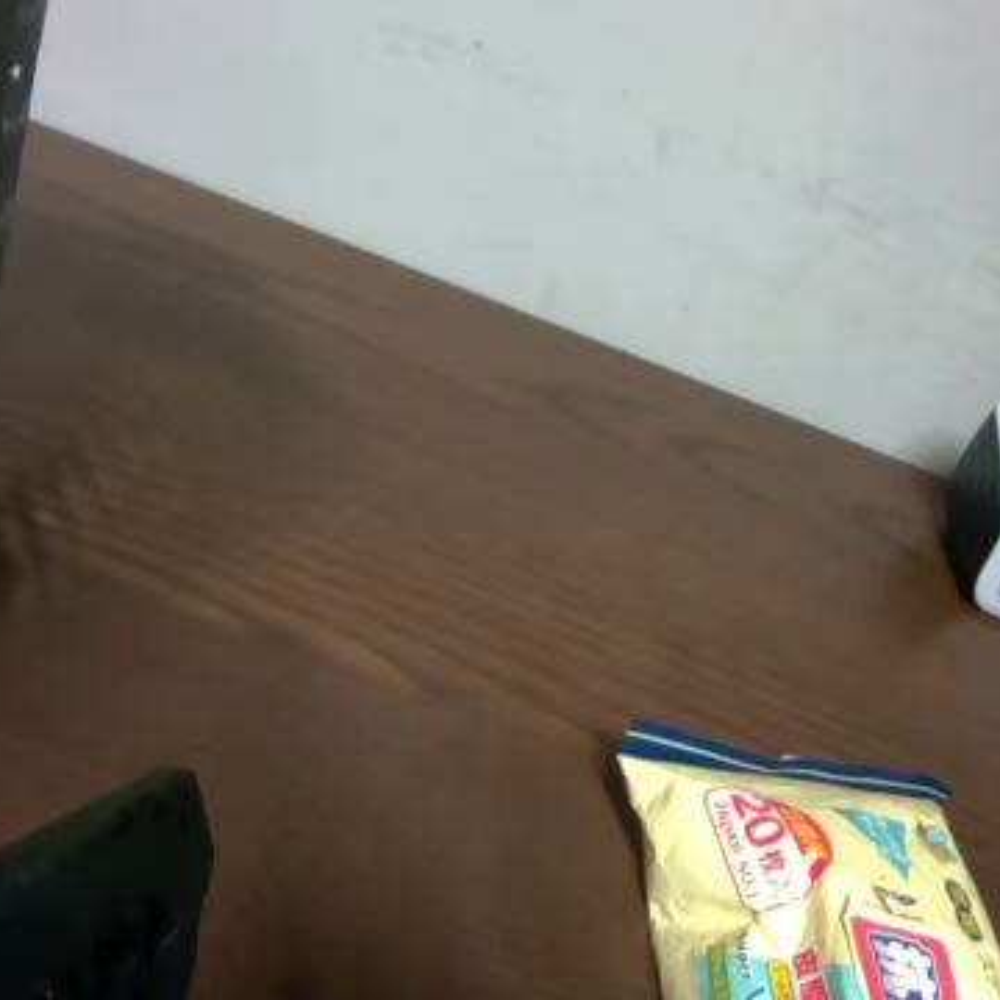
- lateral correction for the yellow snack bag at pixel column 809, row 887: Right
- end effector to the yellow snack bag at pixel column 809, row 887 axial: 11.3 centimetres
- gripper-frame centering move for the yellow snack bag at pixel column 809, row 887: Right by 5.3 centimetres / down by 14.2 centimetres
